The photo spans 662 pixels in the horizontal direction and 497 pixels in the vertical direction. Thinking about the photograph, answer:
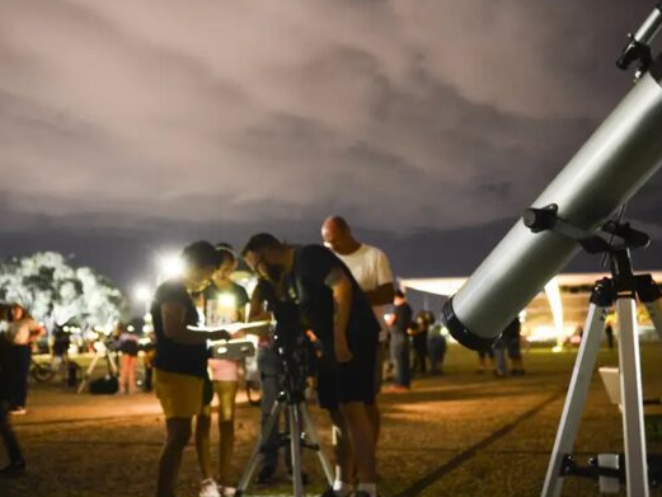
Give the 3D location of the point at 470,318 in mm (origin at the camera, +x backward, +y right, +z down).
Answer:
(-3003, 563, 282)

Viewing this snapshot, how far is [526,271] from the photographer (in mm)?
2737

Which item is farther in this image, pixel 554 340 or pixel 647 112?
pixel 554 340

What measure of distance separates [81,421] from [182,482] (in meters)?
4.86

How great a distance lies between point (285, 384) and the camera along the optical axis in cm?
460

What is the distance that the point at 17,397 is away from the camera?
10.7 metres

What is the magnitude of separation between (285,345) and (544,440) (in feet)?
11.7

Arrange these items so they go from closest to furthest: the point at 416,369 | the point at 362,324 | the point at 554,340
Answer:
the point at 362,324, the point at 416,369, the point at 554,340

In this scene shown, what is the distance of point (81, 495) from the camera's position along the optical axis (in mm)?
5354

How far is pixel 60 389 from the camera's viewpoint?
1702 cm

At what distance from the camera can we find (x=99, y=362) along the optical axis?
31950 mm

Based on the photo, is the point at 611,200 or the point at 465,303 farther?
the point at 465,303

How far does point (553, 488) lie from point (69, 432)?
24.5ft

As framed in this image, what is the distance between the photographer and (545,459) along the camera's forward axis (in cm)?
601

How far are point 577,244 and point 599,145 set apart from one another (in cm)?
37

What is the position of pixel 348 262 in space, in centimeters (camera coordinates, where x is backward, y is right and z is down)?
(-548, 13, 10)

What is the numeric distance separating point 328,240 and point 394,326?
374 inches

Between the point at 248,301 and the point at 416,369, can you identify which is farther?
the point at 416,369

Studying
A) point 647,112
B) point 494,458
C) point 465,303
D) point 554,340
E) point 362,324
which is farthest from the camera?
point 554,340

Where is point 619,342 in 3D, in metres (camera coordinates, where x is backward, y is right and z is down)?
(-2.59, 1.01, 0.33)

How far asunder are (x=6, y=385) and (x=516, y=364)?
48.2 feet

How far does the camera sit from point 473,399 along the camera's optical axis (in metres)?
11.5

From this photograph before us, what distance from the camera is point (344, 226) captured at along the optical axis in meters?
5.56
